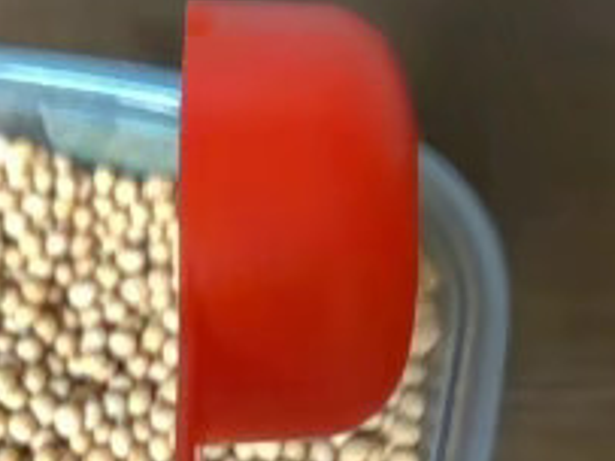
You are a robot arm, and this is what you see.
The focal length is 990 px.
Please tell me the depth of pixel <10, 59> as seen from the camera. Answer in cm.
From the viewpoint of this photo, pixel <10, 59> is 21.5 centimeters away.
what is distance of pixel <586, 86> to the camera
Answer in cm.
The camera sees pixel <586, 86> at a depth of 30.5 centimeters.
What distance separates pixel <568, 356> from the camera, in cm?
Seen from the camera, pixel <568, 356> lies at a depth of 28.5 centimeters.
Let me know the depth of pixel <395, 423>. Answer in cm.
The picture puts pixel <395, 423> at a depth of 22.3 centimeters.
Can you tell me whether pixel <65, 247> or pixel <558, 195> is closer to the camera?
Of pixel <65, 247> and pixel <558, 195>, the one in front from the camera's view is pixel <65, 247>.
